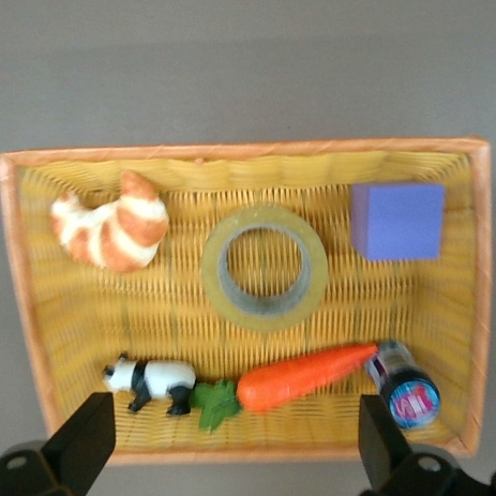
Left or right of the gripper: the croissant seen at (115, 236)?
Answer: From what I can see, left.
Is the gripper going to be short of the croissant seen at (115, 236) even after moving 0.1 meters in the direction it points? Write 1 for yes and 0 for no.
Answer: 1
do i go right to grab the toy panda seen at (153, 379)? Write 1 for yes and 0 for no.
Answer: 0
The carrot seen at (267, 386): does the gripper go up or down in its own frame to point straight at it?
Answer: To aim directly at the carrot seen at (267, 386), the end effector must shift, in its own frame, down.
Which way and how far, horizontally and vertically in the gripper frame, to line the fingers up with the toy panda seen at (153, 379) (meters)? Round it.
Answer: Move the gripper 0.10 meters to the left and 0.07 meters down.
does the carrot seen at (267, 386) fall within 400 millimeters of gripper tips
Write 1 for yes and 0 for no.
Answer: 1
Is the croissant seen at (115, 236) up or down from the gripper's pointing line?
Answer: Shift up.
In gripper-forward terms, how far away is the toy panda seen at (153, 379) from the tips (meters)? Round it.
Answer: 0.23 meters more.
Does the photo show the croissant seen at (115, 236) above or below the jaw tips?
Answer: In the photo, the croissant seen at (115, 236) is above the jaw tips.
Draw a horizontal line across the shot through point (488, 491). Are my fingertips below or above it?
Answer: In the shot, the fingertips are above point (488, 491).
